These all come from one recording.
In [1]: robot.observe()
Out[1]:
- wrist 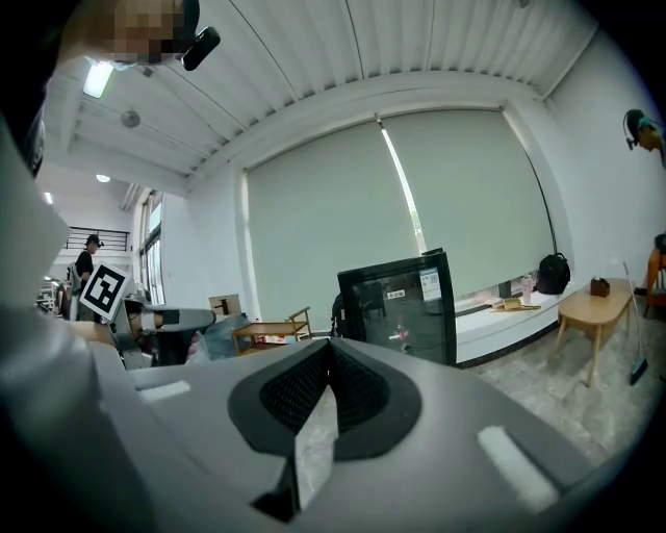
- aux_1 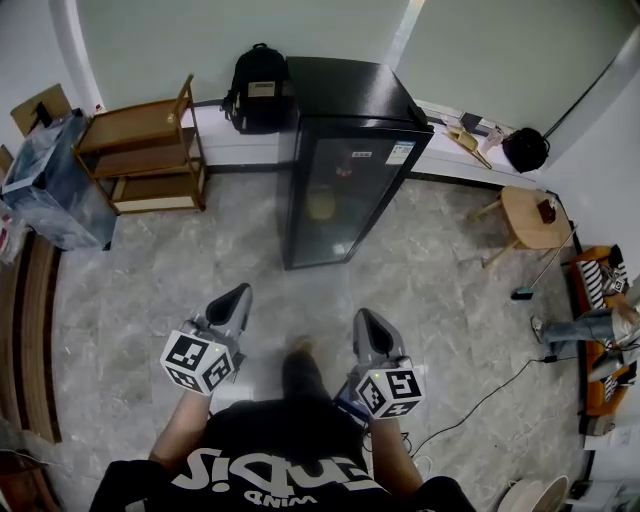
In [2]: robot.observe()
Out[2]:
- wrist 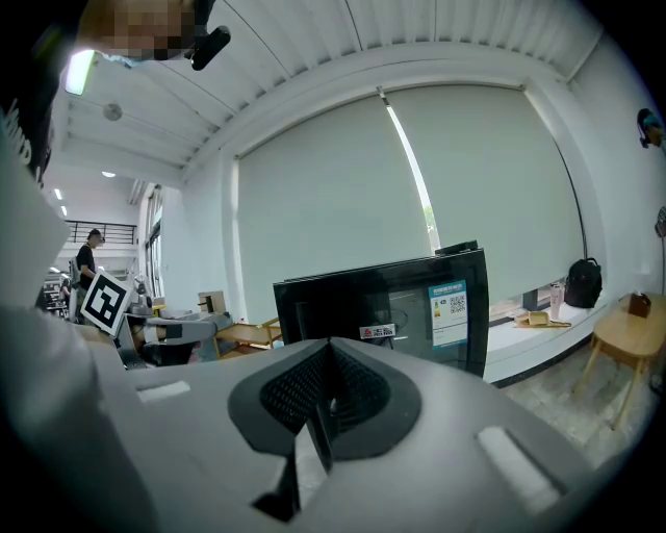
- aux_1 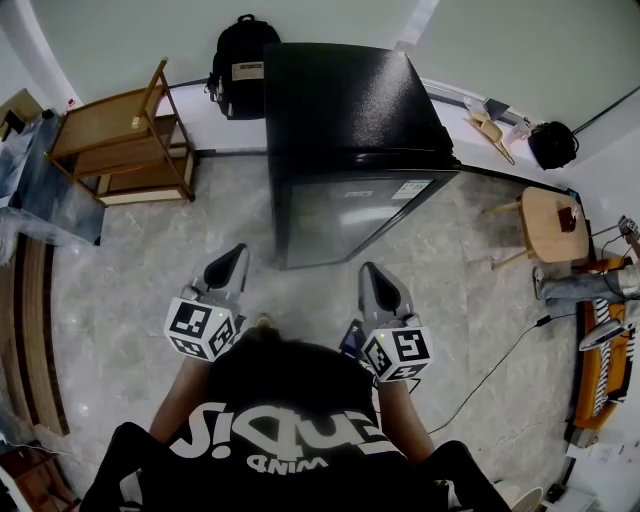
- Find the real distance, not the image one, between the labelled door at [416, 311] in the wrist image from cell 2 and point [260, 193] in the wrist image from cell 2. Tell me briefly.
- 1.53 metres or so.
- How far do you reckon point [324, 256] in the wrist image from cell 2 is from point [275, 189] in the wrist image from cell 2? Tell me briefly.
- Just about 0.75 metres.
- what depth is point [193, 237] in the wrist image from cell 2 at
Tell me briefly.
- Roughly 1.46 metres.
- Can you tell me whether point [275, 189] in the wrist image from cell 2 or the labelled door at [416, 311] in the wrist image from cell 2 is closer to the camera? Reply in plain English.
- The labelled door at [416, 311] in the wrist image from cell 2, it seems.
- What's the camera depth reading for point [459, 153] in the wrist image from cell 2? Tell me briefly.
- Somewhere near 0.77 metres.
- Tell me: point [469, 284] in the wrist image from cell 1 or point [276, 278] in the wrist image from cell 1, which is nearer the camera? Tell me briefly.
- Going with point [469, 284] in the wrist image from cell 1.
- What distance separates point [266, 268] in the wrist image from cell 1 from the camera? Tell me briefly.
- Roughly 1.53 metres from the viewpoint.
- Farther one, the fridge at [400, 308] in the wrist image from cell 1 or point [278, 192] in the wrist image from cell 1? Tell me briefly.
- Point [278, 192] in the wrist image from cell 1.
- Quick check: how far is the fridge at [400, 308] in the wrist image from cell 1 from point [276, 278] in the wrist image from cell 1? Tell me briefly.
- Around 1.27 metres.
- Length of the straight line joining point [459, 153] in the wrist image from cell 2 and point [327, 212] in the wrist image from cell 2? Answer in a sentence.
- I'd say 1.04 metres.
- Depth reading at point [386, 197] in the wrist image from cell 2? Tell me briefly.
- Roughly 0.98 metres from the viewpoint.
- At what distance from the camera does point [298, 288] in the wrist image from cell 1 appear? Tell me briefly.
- Maybe 1.44 metres.
